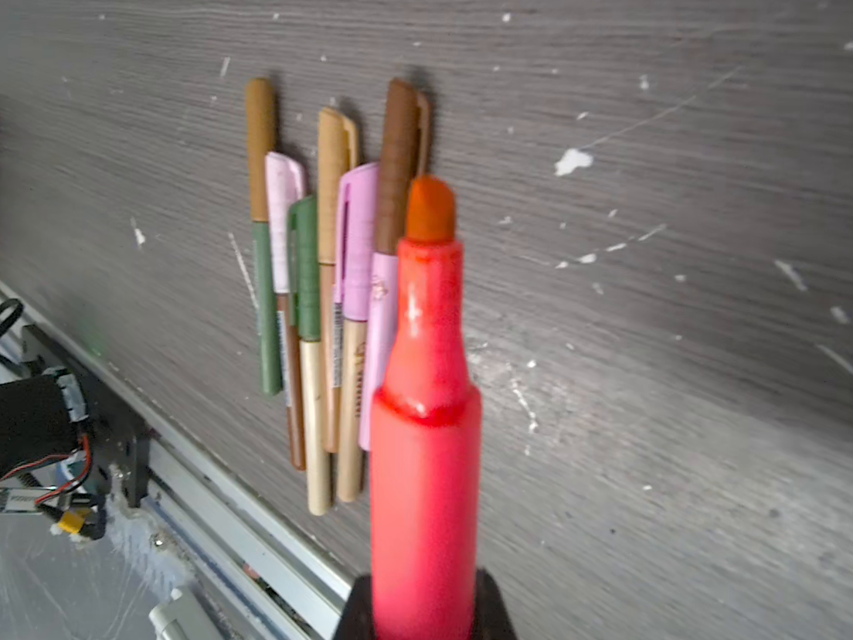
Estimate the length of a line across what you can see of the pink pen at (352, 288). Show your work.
Actual size ~ 13.5 cm
Edges: (342, 500), (358, 167)
Size in the image = sqrt((358 - 342)**2 + (500 - 167)**2) = 333 px
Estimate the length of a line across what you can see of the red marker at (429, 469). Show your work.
Actual size ~ 1.4 cm
Edges: (370, 467), (479, 471)
Size in the image = sqrt((479 - 370)**2 + (471 - 467)**2) = 109 px
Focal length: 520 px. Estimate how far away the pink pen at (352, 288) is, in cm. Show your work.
Distance from the camera = focal length * actual size / size in the image = 520 * 13.5 / 333 = 21.1 cm
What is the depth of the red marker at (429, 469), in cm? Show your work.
Distance from the camera = focal length * actual size / size in the image = 520 * 1.4 / 109 = 6.7 cm
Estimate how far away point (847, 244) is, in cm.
12.4
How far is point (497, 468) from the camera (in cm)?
19.0
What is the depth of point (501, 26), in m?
0.17
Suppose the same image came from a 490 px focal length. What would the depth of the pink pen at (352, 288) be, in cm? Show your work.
Distance from the camera = focal length * actual size / size in the image = 490 * 13.5 / 333 = 19.9 cm
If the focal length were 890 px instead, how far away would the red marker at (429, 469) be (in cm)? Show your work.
Distance from the camera = focal length * actual size / size in the image = 890 * 1.4 / 109 = 11.4 cm
